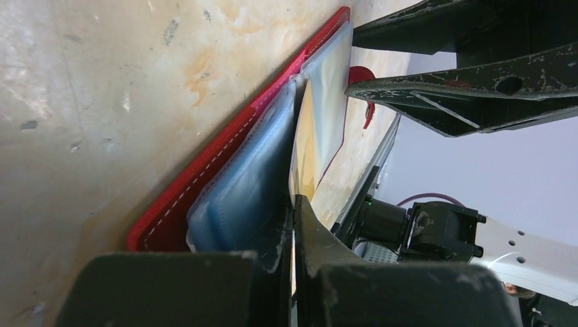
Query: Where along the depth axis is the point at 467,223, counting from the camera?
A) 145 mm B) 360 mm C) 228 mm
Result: B
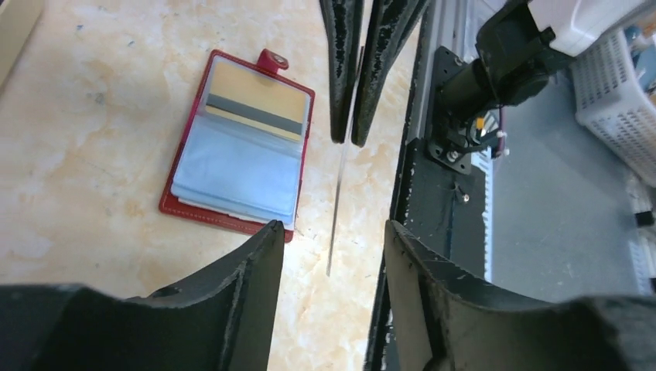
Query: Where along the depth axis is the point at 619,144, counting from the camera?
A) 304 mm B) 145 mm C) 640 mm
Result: C
